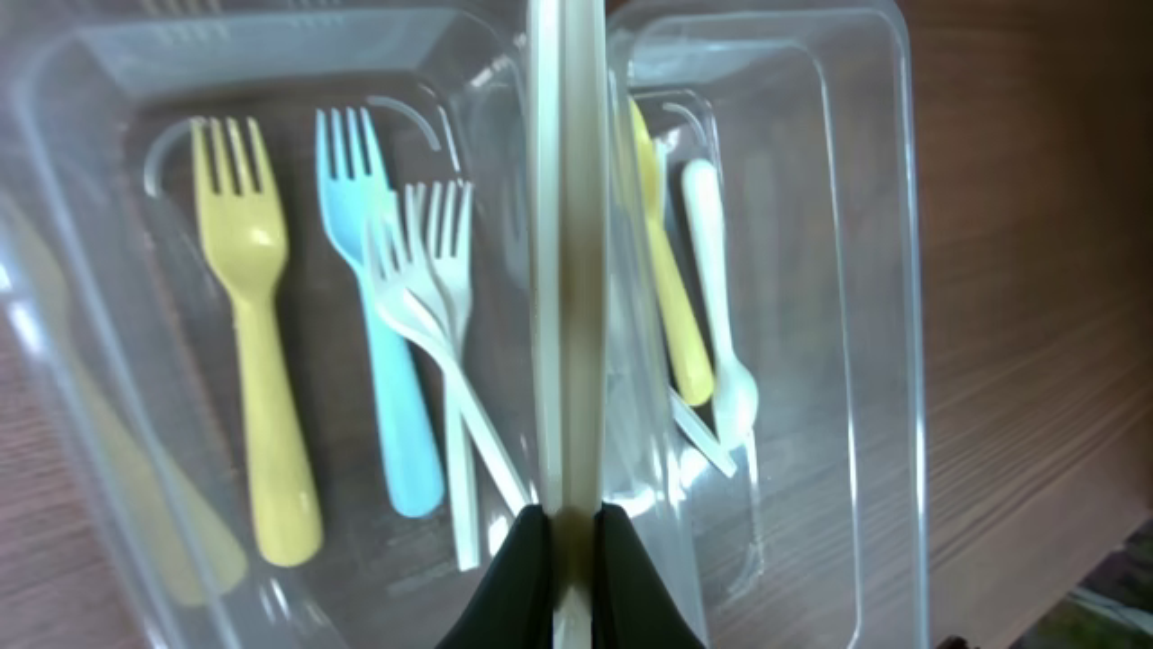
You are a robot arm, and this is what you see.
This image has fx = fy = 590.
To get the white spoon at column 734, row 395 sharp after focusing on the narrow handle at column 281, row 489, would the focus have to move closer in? no
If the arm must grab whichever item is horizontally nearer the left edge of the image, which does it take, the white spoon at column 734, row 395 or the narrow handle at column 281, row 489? the narrow handle
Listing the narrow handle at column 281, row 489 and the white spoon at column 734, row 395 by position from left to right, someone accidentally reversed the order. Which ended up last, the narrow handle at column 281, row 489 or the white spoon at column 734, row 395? the narrow handle
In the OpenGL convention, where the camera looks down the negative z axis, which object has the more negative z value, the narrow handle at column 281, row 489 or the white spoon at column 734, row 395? the white spoon
